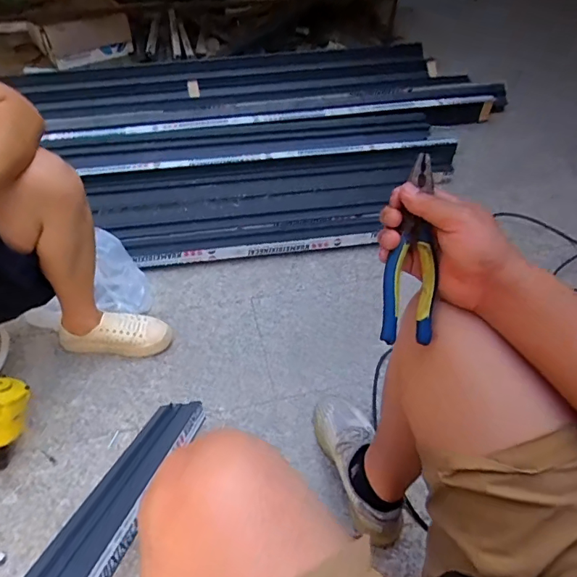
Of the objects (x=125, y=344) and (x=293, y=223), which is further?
(x=293, y=223)

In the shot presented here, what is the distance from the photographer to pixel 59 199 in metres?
0.760

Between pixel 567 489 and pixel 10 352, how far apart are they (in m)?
1.114

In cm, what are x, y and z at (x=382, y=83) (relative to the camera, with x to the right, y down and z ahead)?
(42.8, -93.3, 207.9)

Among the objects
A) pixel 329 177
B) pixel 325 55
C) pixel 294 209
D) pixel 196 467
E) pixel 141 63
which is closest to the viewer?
pixel 196 467

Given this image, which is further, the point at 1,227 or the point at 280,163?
the point at 280,163

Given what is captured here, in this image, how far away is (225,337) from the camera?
111.6 centimetres

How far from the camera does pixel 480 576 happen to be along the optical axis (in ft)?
1.436

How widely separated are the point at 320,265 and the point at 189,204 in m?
0.441

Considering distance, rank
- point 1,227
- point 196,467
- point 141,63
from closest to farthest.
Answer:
1. point 196,467
2. point 1,227
3. point 141,63

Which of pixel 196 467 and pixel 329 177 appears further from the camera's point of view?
pixel 329 177

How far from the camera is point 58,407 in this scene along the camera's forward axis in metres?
0.981

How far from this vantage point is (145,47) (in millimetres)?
2340

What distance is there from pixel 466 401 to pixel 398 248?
0.173 metres

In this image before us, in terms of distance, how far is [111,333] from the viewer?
1.024 m

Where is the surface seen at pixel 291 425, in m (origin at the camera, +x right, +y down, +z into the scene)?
(0.007, 0.292, 0.971)

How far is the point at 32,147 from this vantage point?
2.409 feet

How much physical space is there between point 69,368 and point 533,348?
0.975 metres

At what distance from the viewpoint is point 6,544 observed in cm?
80.0

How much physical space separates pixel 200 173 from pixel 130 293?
1.798 feet

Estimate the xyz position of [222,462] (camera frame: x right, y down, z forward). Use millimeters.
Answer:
(-53, 142, 371)

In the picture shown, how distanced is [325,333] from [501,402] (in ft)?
2.253

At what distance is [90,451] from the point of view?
91.6cm
